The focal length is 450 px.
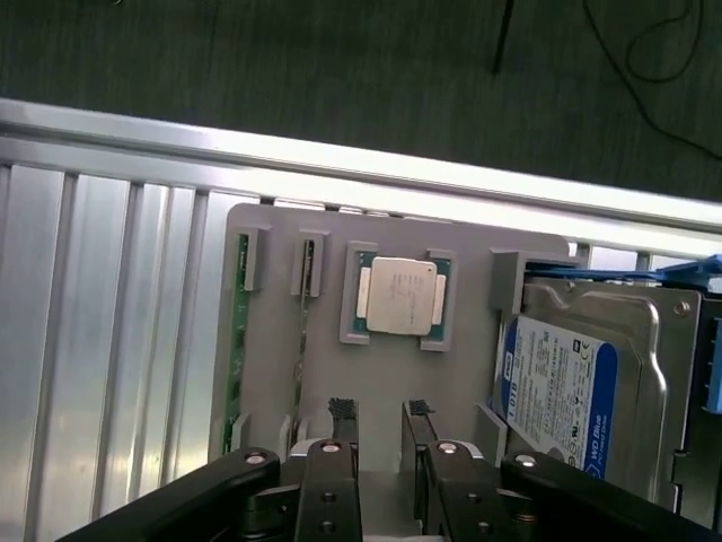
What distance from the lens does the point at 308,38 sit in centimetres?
108.8

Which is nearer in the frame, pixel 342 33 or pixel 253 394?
pixel 253 394

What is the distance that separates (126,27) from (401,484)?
1234 mm

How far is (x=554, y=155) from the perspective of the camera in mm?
1121

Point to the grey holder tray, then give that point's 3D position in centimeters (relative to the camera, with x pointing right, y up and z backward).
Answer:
[475, 253], at (7.0, 1.4, -27.0)

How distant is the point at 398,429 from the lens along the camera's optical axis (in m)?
0.269

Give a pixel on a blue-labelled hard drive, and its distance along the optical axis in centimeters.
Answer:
[575,373], 17.7 centimeters

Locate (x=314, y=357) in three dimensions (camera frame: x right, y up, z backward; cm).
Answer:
(-2.7, -4.8, -26.6)

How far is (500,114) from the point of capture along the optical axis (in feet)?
3.651

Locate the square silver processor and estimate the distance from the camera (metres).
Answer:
(401, 295), 0.253 metres

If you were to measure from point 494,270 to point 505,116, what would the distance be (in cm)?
98.1

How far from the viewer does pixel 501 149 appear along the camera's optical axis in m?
1.113

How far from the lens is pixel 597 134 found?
3.697ft

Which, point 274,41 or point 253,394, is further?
point 274,41

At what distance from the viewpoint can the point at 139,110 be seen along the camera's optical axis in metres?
1.071

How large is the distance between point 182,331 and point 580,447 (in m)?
0.222

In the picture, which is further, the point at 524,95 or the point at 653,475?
the point at 524,95

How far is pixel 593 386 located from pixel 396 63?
1.094m

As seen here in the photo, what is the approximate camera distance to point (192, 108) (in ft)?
3.531

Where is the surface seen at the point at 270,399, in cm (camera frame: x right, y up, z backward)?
(-5.4, -7.4, -26.5)
